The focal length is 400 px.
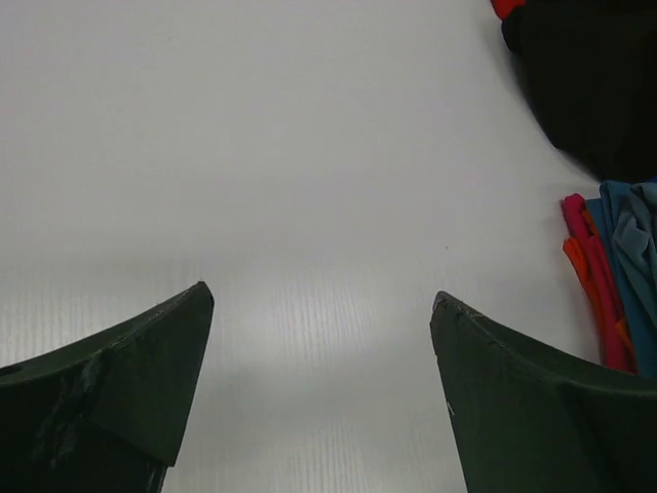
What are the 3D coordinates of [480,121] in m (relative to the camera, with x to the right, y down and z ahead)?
(0.155, -0.134, 0.414)

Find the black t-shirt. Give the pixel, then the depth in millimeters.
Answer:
(595, 81), 407 millimeters

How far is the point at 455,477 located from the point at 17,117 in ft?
1.239

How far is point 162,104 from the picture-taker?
281mm

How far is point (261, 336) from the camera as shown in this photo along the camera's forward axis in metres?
0.263

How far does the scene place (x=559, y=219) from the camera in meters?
0.422

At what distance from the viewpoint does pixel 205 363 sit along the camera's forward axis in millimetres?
246

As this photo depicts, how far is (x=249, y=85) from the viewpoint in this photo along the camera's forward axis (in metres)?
0.314

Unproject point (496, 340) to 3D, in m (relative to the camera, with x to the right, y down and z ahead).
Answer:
(0.040, 0.021, 0.096)

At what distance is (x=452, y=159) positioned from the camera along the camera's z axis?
1.250ft

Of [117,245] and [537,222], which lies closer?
[117,245]

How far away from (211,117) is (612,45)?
39.4 cm

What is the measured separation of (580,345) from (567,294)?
0.164 feet

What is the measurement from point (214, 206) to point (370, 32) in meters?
0.243

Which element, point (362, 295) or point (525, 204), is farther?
point (525, 204)

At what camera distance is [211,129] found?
11.44 inches

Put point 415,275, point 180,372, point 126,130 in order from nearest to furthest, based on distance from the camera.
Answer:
1. point 180,372
2. point 126,130
3. point 415,275

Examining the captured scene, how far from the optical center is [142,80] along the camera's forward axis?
0.280m
